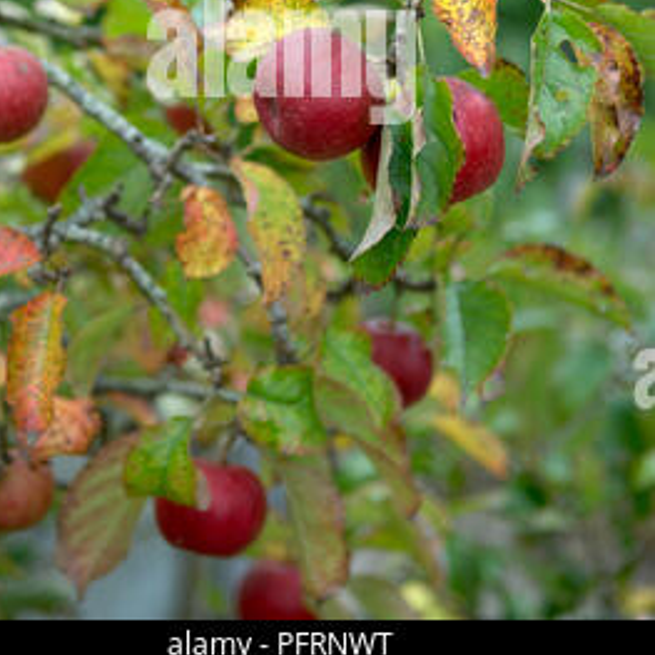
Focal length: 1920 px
Q: Do you know how wide the ripe red apple near <474, 143> is? Give it in centimeters. Write numbers in words.
A: seven centimetres
Q: Measured side to side, is the fruit hanging from branch near <317, 95> larger than 3 centimetres? Reply YES or NO.
A: YES
Q: What's the depth of the yellow leaf near <466, 6> in this frame? Give it in centimeters. Write numbers in words.
A: eighty-three centimetres
Q: Tell me how long the leaf with brown spots near <36, 367> is, end to end. Give it in centimeters. Write numbers in words.
A: eight centimetres
Q: Find the true width of the leaf with brown spots near <36, 367>. Give it in centimeters. Write numbers in words.
A: three centimetres
Q: For my depth test, please say which of the leaf with brown spots near <36, 367> and the fruit hanging from branch near <317, 95> is the farther object.
A: the leaf with brown spots
Q: how far away is the ripe red apple near <474, 143> from the camera in this shot
Give it in centimeters. Write numbers in words.
A: eighty-eight centimetres
